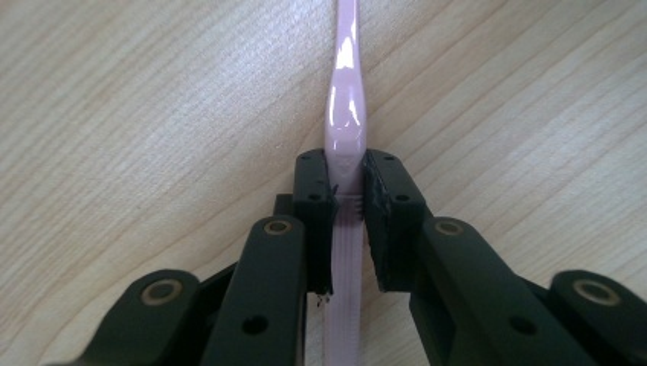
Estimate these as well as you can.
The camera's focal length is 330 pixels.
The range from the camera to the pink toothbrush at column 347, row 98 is 9.1 cm.
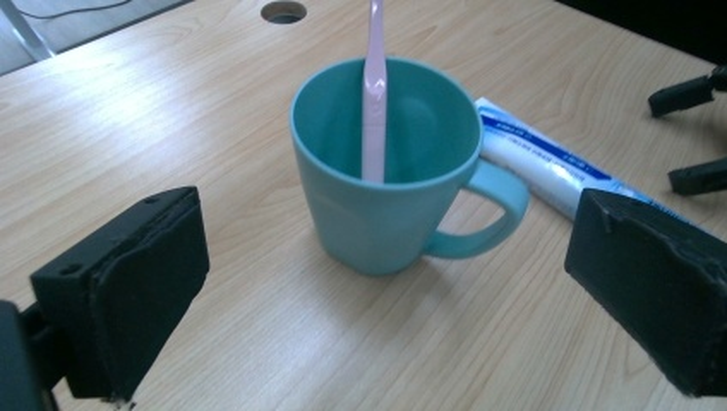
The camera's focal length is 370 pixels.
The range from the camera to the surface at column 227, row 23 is 38.2 cm.
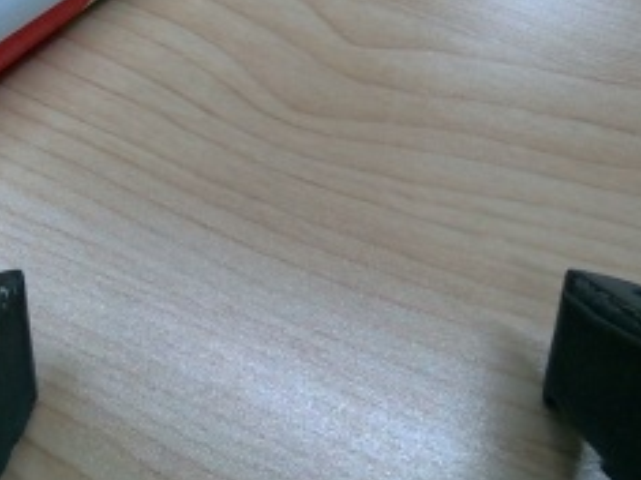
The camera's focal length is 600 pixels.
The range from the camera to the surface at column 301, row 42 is 14.3 cm.
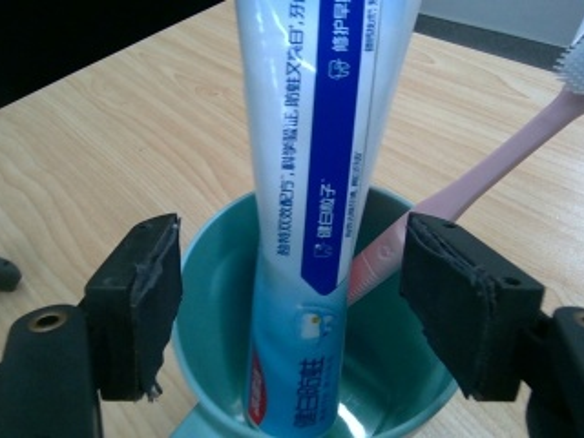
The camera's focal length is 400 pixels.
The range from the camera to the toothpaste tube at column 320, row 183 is 10.5 cm.
